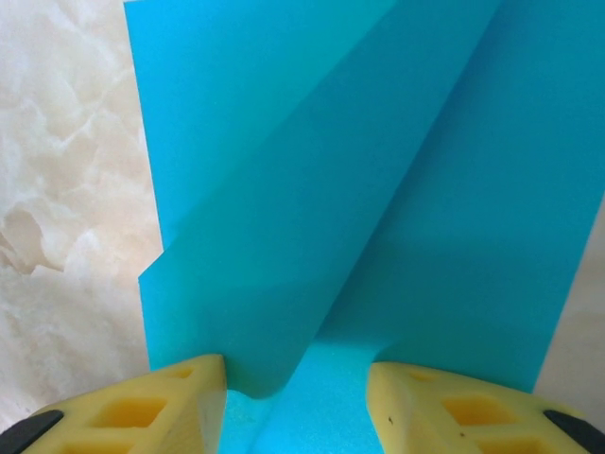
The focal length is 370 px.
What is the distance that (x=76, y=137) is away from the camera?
111 mm

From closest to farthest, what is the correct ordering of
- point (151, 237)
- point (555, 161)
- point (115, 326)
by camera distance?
point (555, 161) < point (151, 237) < point (115, 326)

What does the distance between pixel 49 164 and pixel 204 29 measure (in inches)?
3.05

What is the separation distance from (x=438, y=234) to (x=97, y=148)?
97 mm

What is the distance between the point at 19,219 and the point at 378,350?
0.142m

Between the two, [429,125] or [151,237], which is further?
[151,237]

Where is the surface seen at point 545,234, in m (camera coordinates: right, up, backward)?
(0.042, -0.001, -0.064)

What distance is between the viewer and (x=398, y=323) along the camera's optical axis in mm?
83

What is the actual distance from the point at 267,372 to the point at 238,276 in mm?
29

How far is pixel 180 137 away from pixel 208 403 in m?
0.062

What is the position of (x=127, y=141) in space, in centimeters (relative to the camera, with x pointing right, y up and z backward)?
(-4.8, 2.5, -10.2)

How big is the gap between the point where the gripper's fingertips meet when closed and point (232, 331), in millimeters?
22

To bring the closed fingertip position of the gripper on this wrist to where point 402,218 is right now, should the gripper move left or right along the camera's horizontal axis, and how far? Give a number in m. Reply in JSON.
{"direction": "right", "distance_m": 0.019}

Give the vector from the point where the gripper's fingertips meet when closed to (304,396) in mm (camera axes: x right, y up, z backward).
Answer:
(0, -10, -8)

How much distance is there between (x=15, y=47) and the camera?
0.109 m

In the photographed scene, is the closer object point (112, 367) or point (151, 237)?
point (151, 237)

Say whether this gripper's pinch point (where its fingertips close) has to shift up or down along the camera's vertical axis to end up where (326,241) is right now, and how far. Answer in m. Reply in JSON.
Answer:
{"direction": "up", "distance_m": 0.033}

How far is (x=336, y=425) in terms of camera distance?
10.0 cm

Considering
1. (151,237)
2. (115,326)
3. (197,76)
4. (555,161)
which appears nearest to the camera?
(555,161)

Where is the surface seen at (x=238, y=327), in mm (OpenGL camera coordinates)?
(-17, -25, -98)

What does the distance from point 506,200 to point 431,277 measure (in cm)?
2.1

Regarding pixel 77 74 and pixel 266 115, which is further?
pixel 77 74

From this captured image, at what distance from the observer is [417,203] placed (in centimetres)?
7.3

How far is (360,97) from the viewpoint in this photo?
2.79 inches

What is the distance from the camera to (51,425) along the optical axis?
60 millimetres

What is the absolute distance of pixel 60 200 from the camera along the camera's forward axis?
12.6 centimetres

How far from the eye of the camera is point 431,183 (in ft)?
0.232
